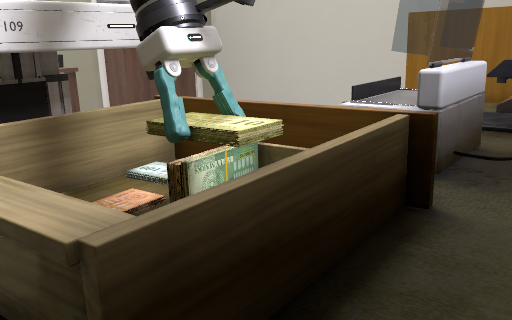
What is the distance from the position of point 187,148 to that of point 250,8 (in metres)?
2.800

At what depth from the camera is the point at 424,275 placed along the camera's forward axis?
1.424 feet

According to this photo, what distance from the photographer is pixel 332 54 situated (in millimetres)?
3075

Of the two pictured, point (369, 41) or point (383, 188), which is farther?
point (369, 41)

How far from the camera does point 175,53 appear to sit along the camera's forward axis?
0.428 metres

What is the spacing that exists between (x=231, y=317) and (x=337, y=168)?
176 millimetres

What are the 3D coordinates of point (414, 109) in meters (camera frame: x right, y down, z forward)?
(0.246, -0.078, 0.727)

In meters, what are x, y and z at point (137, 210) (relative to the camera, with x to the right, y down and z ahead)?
(-0.151, 0.064, 0.595)

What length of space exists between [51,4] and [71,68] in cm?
171.4

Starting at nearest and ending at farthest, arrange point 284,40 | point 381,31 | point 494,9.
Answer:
point 494,9, point 381,31, point 284,40

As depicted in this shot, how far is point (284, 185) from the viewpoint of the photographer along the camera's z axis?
367 mm

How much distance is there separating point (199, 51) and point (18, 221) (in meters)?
0.243

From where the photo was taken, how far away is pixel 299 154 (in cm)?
40.2

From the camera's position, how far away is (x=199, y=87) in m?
3.662

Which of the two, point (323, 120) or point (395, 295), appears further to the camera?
point (323, 120)

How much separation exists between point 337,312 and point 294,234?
71 millimetres

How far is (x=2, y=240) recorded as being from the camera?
14.00 inches

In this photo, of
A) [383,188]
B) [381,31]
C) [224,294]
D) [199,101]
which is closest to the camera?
[224,294]

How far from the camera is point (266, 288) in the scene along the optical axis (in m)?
0.365

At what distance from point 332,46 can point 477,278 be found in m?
2.787

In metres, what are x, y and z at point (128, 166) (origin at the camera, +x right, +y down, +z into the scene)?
(-0.212, 0.011, 0.776)

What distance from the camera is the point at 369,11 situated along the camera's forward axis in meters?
2.854
